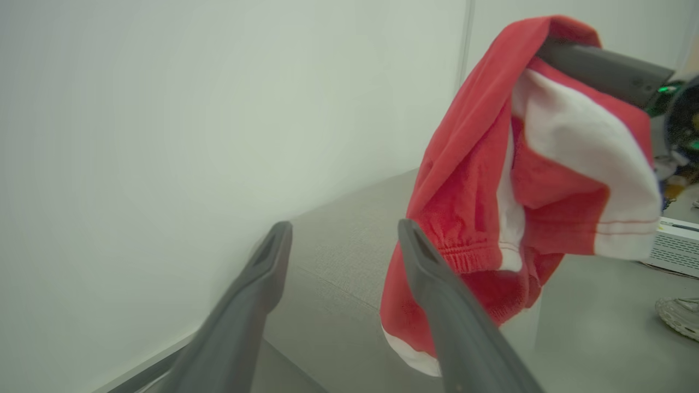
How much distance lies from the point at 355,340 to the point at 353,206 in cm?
38.1

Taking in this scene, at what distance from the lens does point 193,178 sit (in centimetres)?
57.2

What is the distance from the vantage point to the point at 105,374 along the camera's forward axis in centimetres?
53.2

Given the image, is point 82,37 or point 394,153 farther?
point 394,153

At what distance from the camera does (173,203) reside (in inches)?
21.79

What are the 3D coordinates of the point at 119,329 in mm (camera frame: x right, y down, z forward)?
(-467, 288, 533)

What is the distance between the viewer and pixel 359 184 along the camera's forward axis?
104.6 cm

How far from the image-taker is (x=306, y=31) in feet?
2.256

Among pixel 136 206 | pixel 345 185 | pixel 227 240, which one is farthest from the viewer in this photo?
pixel 345 185

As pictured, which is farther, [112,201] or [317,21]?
[317,21]

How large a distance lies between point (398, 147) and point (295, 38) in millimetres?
671

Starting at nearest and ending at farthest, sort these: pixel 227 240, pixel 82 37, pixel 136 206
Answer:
pixel 82 37 < pixel 136 206 < pixel 227 240

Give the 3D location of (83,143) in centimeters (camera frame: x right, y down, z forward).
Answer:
(-42.2, -7.5, 41.5)

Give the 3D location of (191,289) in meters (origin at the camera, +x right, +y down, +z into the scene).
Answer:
(-0.374, 0.240, 0.640)

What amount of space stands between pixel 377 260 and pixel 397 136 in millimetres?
777

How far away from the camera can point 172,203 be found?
0.552 m

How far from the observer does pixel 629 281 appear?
856 millimetres

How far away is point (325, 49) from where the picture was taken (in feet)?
2.477

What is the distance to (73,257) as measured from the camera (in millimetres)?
443

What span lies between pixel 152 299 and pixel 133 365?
0.527 ft

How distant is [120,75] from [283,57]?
346 mm

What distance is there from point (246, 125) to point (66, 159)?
0.325m

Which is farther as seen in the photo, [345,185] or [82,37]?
[345,185]
